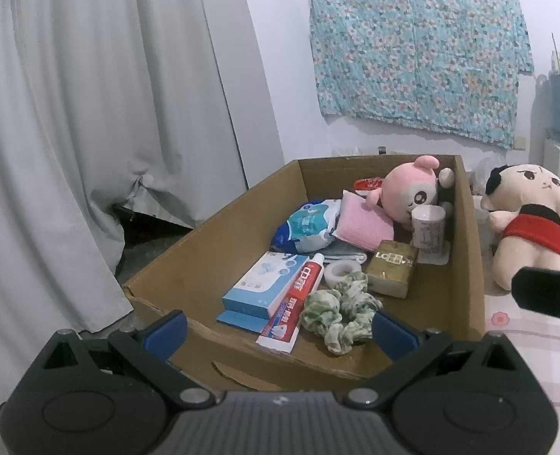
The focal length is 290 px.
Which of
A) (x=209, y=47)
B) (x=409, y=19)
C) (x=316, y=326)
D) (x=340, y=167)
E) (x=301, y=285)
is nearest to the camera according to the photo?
(x=316, y=326)

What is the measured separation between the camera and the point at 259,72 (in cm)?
139.8

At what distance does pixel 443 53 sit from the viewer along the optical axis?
121.4 centimetres

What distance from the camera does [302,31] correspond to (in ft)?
5.164

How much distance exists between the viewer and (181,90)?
146.8 centimetres

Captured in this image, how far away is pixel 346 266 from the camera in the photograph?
369 millimetres

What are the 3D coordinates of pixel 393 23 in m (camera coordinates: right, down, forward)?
(0.653, -1.215, 1.278)

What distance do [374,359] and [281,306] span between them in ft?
0.407

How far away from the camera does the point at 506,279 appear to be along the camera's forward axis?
245mm

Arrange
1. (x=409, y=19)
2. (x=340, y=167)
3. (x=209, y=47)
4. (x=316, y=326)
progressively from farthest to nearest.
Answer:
(x=209, y=47) > (x=409, y=19) > (x=340, y=167) > (x=316, y=326)

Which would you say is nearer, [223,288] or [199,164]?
[223,288]

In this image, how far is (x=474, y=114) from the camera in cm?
128.8

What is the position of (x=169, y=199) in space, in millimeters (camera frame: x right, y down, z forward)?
(-662, -171, 1638)

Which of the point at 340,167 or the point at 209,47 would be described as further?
the point at 209,47

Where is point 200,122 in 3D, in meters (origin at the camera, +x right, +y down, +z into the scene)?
(-0.471, -0.625, 1.582)

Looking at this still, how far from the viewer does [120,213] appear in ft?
5.627

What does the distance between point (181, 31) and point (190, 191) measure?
1018 millimetres

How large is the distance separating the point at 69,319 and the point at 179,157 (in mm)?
1067

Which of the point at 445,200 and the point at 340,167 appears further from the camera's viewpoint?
the point at 340,167

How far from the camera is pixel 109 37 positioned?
116.6 centimetres

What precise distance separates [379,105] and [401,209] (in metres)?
1.501

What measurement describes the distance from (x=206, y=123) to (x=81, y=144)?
74.7cm

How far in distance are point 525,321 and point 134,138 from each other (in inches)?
70.02
